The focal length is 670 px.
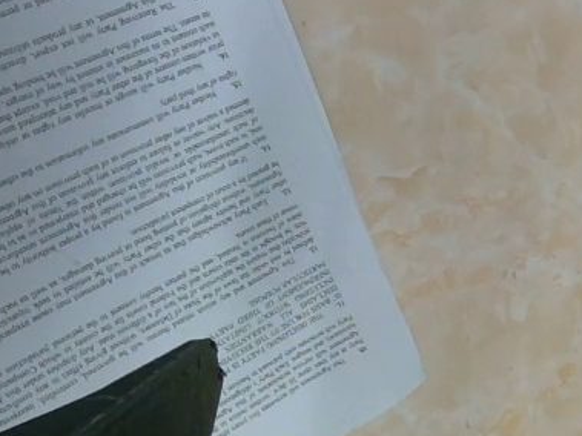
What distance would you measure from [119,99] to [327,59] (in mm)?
95

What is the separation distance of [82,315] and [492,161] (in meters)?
0.214

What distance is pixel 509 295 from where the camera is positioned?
1.167ft

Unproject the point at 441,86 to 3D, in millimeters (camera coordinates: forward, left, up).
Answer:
(338, -77, 67)

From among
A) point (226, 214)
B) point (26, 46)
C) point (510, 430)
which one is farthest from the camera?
point (510, 430)

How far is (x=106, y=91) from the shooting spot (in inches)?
11.45

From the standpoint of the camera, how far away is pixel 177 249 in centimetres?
30.1

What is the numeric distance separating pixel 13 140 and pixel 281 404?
0.525 ft

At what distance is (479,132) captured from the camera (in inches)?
13.60

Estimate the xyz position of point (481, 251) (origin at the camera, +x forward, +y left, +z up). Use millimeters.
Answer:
(349, -103, -18)

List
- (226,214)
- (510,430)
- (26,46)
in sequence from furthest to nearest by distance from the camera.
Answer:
(510,430) → (226,214) → (26,46)

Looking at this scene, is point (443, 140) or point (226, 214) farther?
point (443, 140)

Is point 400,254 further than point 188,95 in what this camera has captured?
Yes

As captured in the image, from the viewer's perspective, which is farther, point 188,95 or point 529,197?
point 529,197

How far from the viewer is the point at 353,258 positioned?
0.325m

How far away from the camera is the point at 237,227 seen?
0.309 metres

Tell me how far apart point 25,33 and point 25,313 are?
0.109 m

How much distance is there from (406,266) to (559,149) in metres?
0.116

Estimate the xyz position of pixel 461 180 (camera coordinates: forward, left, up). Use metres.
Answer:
(0.343, -0.090, 0.020)

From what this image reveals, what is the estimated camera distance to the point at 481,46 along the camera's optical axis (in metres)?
0.343

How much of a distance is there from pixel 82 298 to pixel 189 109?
91mm

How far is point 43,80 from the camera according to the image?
283 mm

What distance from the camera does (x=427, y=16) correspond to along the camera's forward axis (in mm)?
333
